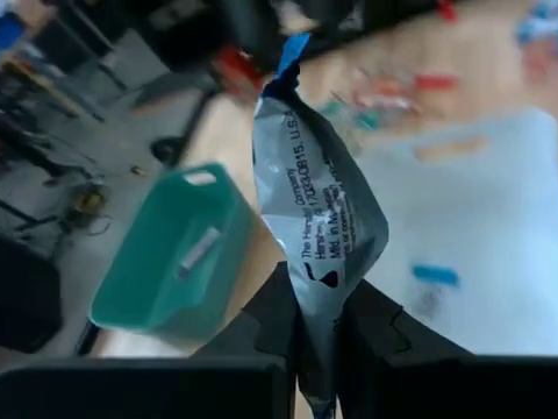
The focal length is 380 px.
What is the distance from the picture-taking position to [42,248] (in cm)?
302.1

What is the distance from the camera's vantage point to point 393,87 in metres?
0.473

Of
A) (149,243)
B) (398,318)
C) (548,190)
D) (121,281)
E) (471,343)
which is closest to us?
(398,318)

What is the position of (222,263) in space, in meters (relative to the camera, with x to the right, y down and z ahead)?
(-0.061, 0.058, 0.405)

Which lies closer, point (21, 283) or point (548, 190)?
point (548, 190)

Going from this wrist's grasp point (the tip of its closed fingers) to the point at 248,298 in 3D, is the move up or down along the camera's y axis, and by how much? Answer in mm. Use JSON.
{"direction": "down", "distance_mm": 76}

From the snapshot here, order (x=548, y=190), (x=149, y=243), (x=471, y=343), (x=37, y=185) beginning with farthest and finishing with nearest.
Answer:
(x=37, y=185) > (x=149, y=243) > (x=548, y=190) > (x=471, y=343)

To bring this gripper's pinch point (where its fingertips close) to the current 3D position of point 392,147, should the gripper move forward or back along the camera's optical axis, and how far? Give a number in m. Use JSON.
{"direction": "forward", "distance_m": 0.200}

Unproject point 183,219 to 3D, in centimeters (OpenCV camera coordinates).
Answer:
(-13.3, 1.4, 52.2)

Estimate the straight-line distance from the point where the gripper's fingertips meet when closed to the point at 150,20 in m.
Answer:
0.181

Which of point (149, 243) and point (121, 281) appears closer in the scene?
point (121, 281)

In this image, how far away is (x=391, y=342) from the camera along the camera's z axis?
6.2 cm

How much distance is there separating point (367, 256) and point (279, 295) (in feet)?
0.068

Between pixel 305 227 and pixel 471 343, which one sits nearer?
pixel 305 227

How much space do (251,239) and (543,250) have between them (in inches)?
11.44

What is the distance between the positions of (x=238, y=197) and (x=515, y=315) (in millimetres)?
288

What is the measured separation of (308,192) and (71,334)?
252.2 centimetres

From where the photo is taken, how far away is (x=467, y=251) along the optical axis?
29.9 centimetres

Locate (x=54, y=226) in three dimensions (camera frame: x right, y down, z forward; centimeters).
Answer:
(-191.3, 14.4, 316.1)

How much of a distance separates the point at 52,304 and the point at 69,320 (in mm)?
174

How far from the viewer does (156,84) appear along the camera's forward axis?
12.962 feet

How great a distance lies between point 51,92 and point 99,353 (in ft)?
15.619

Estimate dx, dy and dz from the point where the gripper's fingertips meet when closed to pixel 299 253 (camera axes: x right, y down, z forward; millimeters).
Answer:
(-5, -12, -37)

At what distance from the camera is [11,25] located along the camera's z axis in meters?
3.507

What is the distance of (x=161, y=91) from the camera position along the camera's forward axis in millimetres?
3751

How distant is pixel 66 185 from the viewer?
3353mm

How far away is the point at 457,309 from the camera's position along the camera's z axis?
0.278 m
